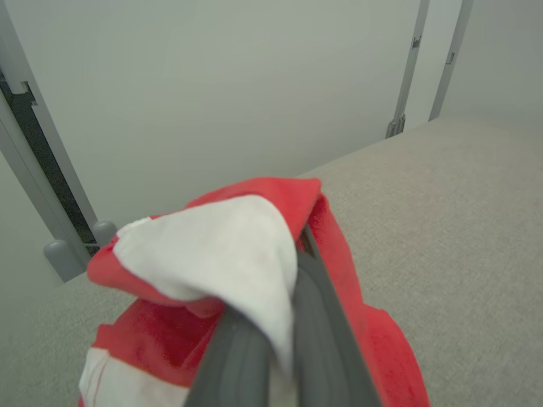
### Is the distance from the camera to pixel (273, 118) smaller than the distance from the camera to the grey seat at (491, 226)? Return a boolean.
False

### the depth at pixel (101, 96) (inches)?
17.3 inches

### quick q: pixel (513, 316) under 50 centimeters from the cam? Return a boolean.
True

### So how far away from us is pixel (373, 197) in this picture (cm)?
36.1 centimeters

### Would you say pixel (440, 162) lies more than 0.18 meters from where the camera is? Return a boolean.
True

